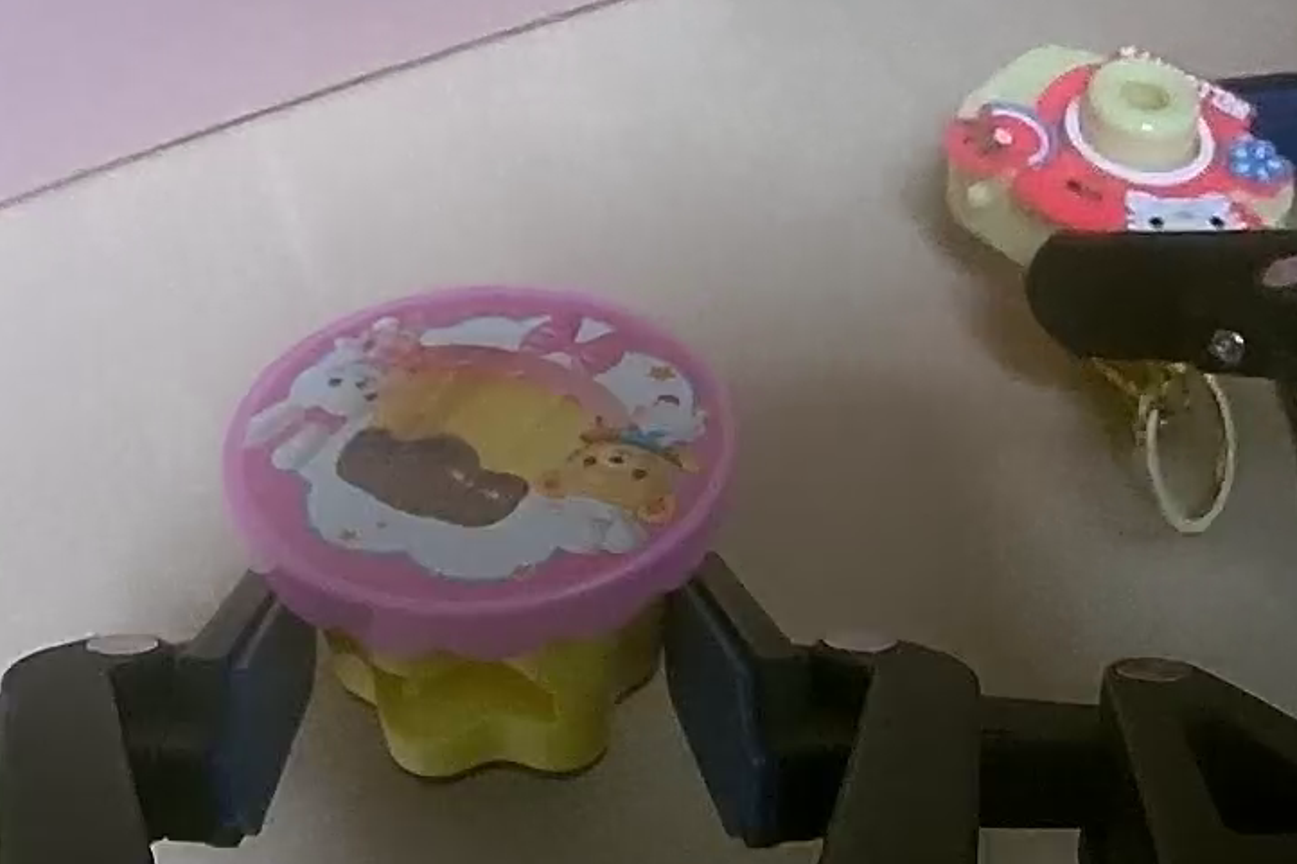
camera frame: the location of the pink open box at pixel (193, 9) relative to the pink cartoon lid at pixel (480, 467), as left/right, up/down, forward/back distances? Report lengths in mm.
left by 51, up by 65, forward by 102
Does the pink cartoon lid have a width larger than 39 mm?
yes
